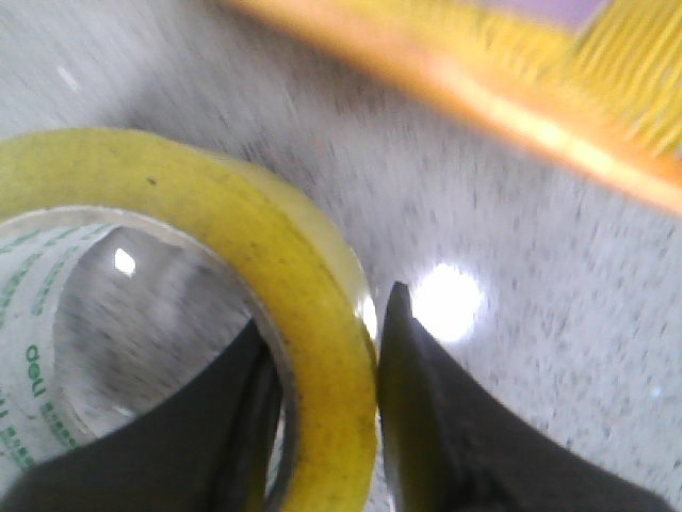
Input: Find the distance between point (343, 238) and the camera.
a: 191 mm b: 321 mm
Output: a
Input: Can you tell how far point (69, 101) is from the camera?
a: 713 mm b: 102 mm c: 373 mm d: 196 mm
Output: d
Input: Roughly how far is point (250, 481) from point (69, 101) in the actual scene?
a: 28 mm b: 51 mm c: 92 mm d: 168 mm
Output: d
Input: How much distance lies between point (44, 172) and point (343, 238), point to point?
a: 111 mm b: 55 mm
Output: a
